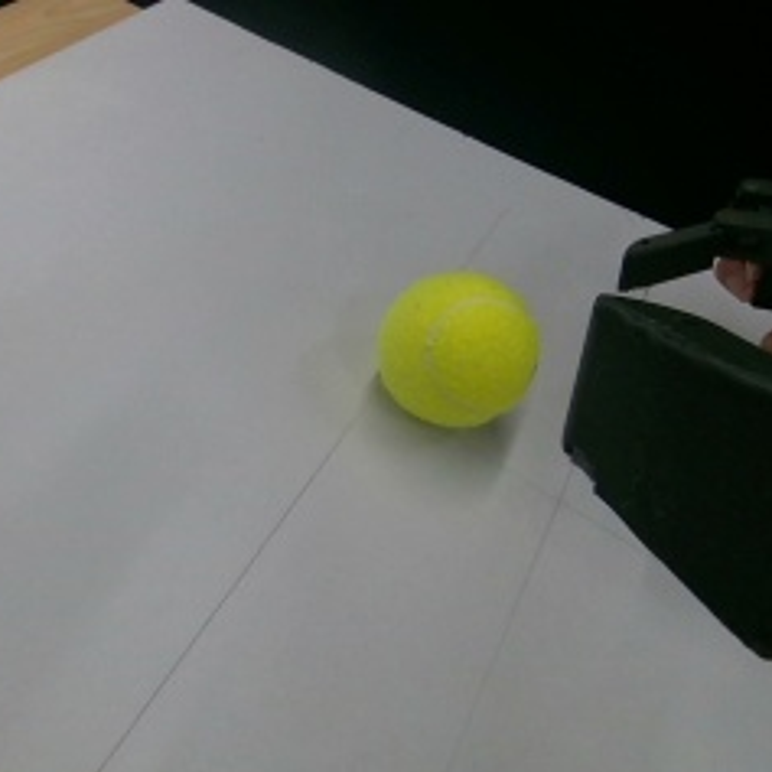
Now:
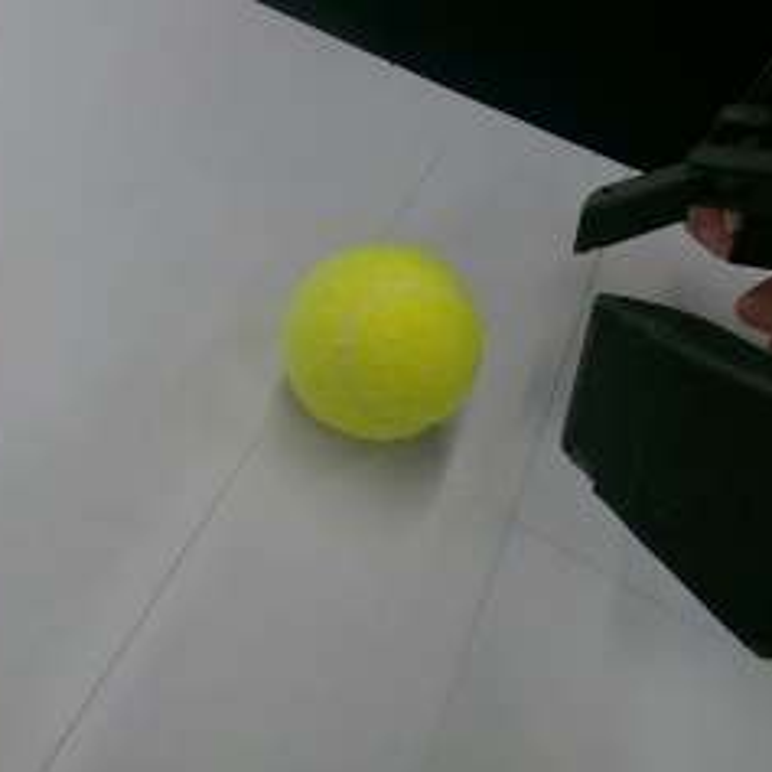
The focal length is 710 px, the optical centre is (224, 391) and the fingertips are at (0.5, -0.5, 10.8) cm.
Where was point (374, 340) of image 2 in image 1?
[455, 341]
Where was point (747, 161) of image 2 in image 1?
[760, 222]
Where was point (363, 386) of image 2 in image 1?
[444, 376]
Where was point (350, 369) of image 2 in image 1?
[434, 363]
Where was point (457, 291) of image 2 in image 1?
[522, 309]
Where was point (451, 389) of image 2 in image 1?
[514, 384]
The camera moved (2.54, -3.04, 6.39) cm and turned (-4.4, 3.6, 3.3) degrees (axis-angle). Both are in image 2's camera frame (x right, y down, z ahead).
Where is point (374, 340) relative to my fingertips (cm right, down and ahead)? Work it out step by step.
Match in image 1: (455, 341)
Lens distortion: small
Without the rotation = (455, 341) rotated by (4.4, -3.6, -3.3) degrees = (404, 275)
Disparity in y = 275 − 340 = -65 px
Pixels from centre = 275 − 391 = -116 px
Depth = (focal length × move down − pixels from centre × move ahead) ÷ disparity = (710 × (-3.04) − (-116) × 6.39) ÷ (-65) = (-2158.4 − (-741.24)) ÷ (-65) = -1417.16 ÷ (-65) = 21.8 cm
Right of the camera = (x − centre x) × depth ÷ focal length = (374 − 224) × 21.8 ÷ 710 = 4.6 cm
Down from the camera = (y − centre y) × depth ÷ focal length = (340 − 391) × 21.8 ÷ 710 = -1.6 cm
From the fingertips = (right, down, depth) − fingertips = (4.6, -1.6, 21.8) − (0.5, -0.5, 10.8) = (4.1, -1.1, 11.0) cm
Between the fingers? no
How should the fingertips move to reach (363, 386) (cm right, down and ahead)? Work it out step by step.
Match in image 1: (444, 376)
Lens distortion: small
Without the rotation = (444, 376) rotated by (4.4, -3.6, -3.3) degrees = (394, 311)
Disparity in y = 311 − 386 = -75 px
Pixels from centre = 311 − 391 = -80 px
Depth = (focal length × move down − pixels from centre × move ahead) ÷ disparity = (710 × (-3.04) − (-80) × 6.39) ÷ (-75) = (-2158.4 − (-511.2)) ÷ (-75) = -1647.2 ÷ (-75) = 22.0 cm
Right of the camera = (x − centre x) × depth ÷ focal length = (363 − 224) × 22.0 ÷ 710 = 4.3 cm
Down from the camera = (y − centre y) × depth ÷ focal length = (386 − 391) × 22.0 ÷ 710 = -0.2 cm
From the fingertips = (right, down, depth) − fingertips = (4.3, -0.2, 22.0) − (0.5, -0.5, 10.8) = (3.8, 0.3, 11.2) cm
Between the fingers? no
